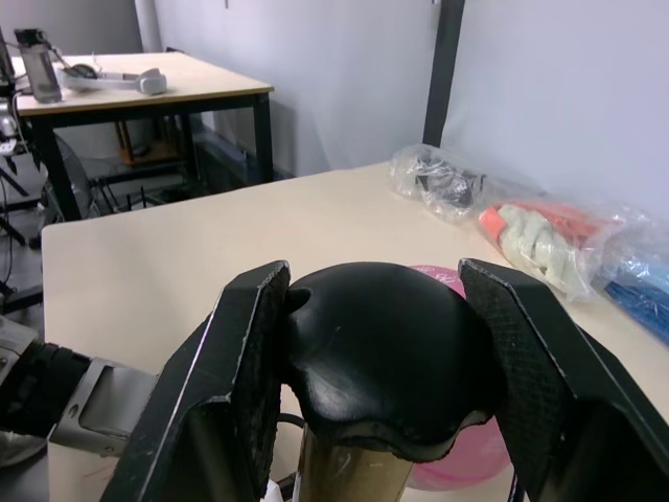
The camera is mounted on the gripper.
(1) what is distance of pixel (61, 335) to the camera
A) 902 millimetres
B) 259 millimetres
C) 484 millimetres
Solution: C)
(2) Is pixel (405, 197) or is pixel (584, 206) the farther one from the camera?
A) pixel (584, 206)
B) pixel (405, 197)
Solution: B)
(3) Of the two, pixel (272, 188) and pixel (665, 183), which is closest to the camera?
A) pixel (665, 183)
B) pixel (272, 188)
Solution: A)
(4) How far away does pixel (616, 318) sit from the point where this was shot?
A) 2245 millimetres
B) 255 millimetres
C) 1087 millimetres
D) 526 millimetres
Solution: D)
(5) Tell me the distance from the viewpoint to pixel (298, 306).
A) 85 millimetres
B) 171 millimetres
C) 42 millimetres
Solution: A)
